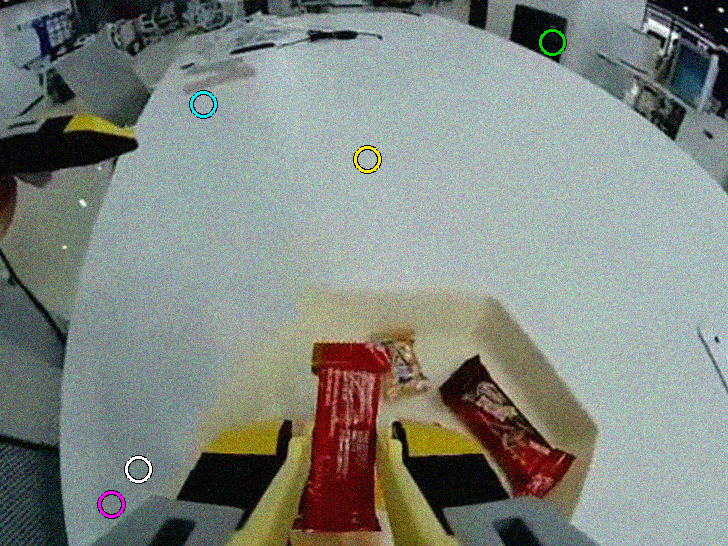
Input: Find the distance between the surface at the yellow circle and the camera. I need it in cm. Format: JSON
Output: {"result_cm": 36.8}
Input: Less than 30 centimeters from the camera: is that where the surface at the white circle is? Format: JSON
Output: {"result": true}
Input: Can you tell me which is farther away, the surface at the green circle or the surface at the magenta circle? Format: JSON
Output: {"result": "surface at the green circle"}
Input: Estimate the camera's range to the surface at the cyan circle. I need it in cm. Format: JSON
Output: {"result_cm": 49.5}
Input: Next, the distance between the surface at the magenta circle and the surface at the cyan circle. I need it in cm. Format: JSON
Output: {"result_cm": 58.2}
